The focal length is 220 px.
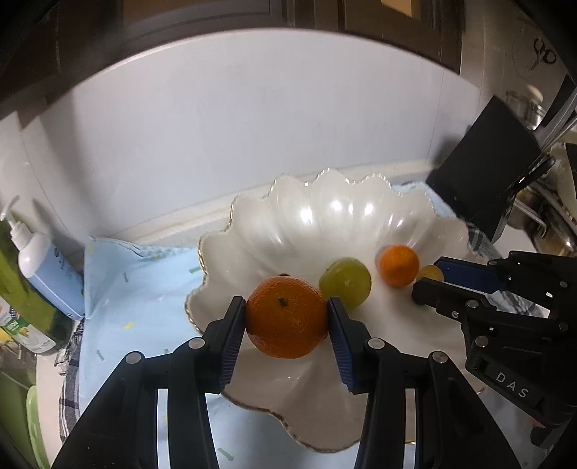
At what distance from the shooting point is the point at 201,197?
0.241 metres

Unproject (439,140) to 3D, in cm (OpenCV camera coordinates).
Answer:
(29.1, -19.9, 31.3)

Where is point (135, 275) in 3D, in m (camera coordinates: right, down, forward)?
(-0.186, 0.037, 0.227)

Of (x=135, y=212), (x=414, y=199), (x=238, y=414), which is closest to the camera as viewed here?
(x=238, y=414)

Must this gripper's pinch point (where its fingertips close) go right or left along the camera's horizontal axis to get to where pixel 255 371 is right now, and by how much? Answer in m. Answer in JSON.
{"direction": "left", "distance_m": 0.021}

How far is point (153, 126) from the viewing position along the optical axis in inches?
6.38

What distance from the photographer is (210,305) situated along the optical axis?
6.15 inches

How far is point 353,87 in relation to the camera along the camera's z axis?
0.205 m

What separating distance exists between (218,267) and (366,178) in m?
0.201

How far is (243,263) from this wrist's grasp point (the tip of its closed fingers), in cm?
9.3

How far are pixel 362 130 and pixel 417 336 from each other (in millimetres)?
254

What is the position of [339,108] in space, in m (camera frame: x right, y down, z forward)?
(0.063, -0.162, 0.221)

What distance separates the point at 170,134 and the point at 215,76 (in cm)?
7.1

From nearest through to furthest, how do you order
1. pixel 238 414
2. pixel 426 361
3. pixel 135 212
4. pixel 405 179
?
pixel 426 361 < pixel 238 414 < pixel 135 212 < pixel 405 179

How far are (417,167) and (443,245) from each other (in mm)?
196

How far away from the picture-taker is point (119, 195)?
19.0cm

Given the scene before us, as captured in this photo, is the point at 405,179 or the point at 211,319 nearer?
the point at 211,319

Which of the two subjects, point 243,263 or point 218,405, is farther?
point 243,263

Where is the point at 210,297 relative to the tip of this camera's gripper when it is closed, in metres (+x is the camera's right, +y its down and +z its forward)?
(-0.058, 0.005, 0.031)

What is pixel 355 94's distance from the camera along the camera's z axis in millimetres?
212

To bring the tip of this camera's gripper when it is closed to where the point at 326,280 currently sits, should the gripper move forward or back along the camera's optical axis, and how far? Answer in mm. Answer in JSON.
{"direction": "forward", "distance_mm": 52}

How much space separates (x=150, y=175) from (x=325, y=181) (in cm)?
20.1

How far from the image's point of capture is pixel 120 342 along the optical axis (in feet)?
0.577

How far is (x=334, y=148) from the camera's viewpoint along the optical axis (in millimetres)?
262

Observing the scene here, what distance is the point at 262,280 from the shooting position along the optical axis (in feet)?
0.718

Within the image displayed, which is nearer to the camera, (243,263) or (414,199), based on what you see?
(243,263)

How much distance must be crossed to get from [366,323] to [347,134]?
0.736 feet
